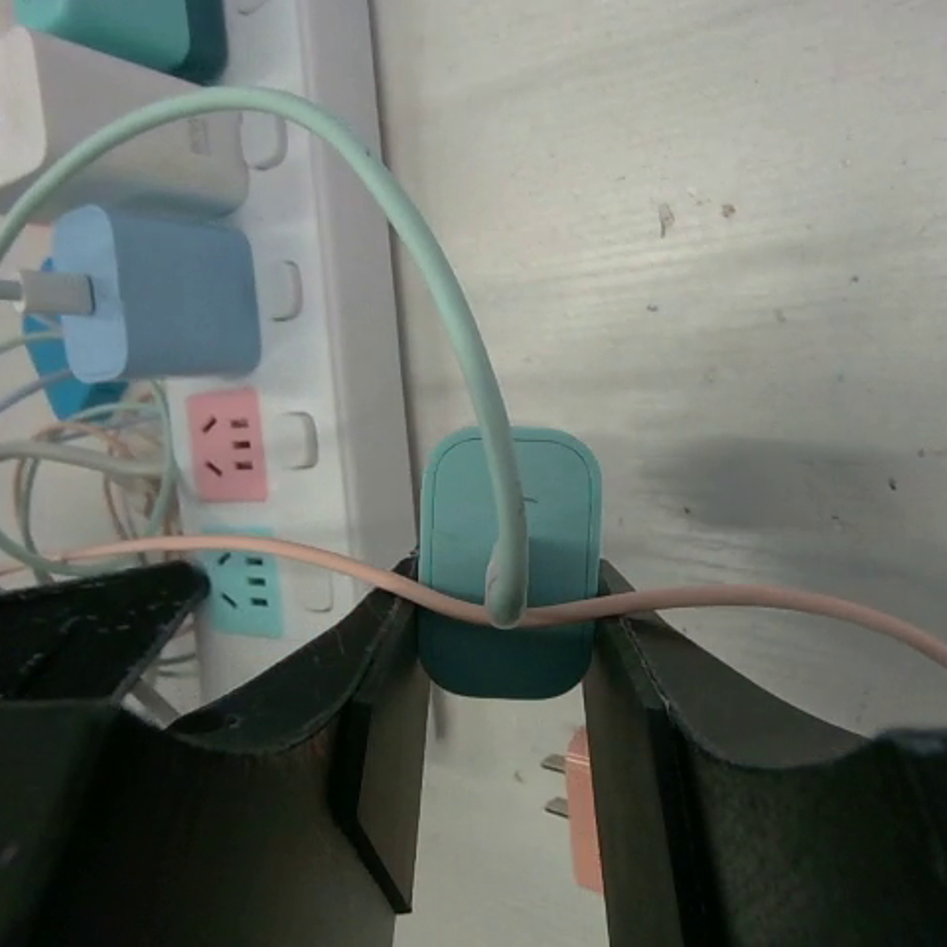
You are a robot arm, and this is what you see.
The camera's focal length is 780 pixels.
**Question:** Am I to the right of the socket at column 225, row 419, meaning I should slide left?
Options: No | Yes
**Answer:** Yes

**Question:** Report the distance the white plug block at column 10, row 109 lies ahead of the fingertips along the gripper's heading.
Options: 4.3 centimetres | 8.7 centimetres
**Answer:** 8.7 centimetres

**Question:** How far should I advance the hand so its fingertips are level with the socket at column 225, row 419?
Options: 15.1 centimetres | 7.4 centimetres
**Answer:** 7.4 centimetres

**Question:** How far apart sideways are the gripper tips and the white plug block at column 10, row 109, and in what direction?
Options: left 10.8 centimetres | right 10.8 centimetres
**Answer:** left 10.8 centimetres

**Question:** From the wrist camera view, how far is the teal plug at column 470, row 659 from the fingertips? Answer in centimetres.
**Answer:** 2.5 centimetres

